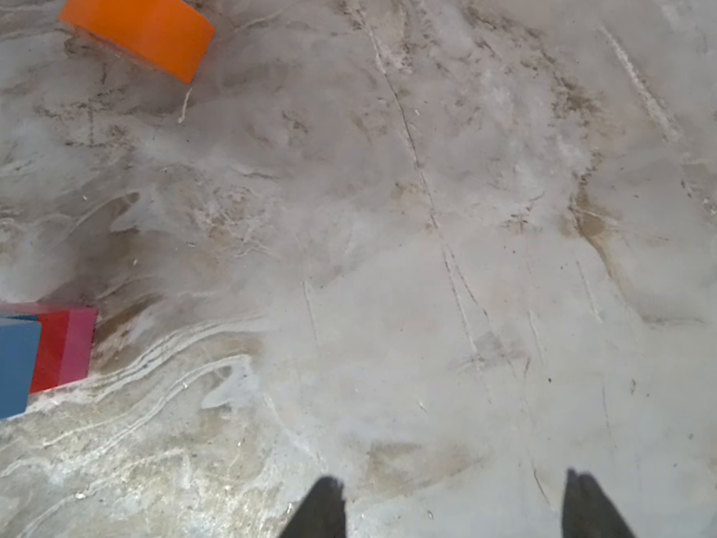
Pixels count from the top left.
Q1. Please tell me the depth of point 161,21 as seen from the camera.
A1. 27.1cm from the camera.

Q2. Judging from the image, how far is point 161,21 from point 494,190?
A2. About 17.7cm apart.

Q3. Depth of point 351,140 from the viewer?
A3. Approximately 28.5cm.

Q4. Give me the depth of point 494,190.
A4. Maybe 27.3cm.

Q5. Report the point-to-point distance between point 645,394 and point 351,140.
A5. It comes to 18.9cm.

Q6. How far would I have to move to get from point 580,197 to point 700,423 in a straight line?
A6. I get 11.8cm.

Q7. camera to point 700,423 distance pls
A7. Looks like 25.7cm.

